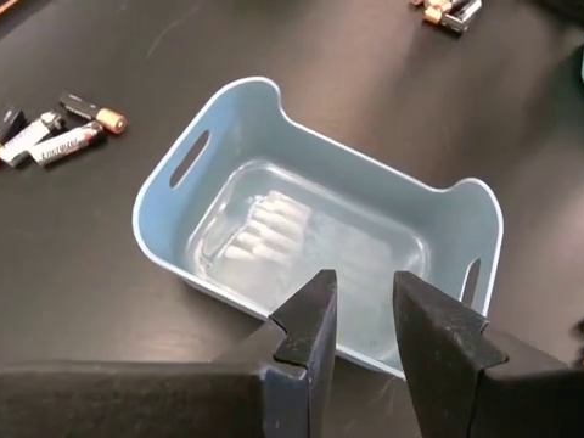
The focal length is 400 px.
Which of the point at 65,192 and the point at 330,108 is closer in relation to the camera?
the point at 65,192

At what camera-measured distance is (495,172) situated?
370mm

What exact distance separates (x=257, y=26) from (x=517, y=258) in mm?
338

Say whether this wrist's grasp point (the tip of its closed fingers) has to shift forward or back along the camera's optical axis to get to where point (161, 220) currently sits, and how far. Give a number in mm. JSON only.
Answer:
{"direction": "forward", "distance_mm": 137}

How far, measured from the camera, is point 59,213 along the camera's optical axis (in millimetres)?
295

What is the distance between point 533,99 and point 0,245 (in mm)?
514

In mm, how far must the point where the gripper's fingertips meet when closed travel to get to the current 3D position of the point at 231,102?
195

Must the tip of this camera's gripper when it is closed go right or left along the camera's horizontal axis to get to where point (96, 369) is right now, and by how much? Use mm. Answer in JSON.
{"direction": "left", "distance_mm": 38}

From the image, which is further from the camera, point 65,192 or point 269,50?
point 269,50

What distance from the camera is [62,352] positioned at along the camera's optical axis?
0.257m

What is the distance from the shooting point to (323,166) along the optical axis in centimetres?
30.9

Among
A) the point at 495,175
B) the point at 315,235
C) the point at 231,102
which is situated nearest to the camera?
the point at 231,102

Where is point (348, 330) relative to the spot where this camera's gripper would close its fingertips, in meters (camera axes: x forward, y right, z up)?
(0.172, 0.021, -0.060)

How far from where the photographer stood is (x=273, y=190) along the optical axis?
0.320 m

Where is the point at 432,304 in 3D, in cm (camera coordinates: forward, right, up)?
(7.9, 2.9, -1.8)

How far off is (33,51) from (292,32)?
0.759ft

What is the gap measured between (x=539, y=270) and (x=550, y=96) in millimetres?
227

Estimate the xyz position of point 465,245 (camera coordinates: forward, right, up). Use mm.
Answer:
(270, 123, -19)

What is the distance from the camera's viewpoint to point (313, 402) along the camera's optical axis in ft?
0.209

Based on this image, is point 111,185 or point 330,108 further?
point 330,108

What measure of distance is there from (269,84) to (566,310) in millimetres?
306

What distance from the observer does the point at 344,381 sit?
0.881 ft

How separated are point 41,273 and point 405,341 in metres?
0.268

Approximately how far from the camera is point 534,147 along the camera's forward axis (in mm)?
391

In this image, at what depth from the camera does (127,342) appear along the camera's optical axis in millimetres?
264

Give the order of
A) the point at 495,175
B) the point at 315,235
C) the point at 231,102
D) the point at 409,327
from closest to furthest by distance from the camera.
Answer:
the point at 409,327 < the point at 231,102 < the point at 315,235 < the point at 495,175

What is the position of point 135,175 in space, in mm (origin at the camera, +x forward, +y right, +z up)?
(316, -120, 33)
